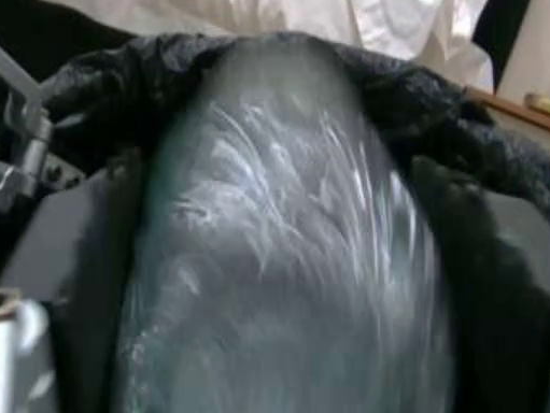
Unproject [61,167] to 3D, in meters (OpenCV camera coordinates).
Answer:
(-0.091, -0.013, 0.218)

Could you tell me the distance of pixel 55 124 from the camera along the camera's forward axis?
0.707 ft

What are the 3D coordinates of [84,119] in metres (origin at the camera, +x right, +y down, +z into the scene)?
(-0.084, -0.028, 0.223)

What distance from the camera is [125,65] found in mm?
234

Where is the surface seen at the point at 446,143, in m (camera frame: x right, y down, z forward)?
(0.072, -0.020, 0.227)

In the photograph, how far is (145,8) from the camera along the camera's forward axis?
67.1 centimetres

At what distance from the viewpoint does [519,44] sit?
53.84 inches

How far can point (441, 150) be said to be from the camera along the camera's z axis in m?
0.22

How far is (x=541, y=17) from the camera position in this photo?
133.6cm

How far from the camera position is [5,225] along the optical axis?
18.8cm

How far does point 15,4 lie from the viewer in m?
0.59

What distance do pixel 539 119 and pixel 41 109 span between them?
959 mm

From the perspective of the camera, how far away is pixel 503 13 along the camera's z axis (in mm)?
1343
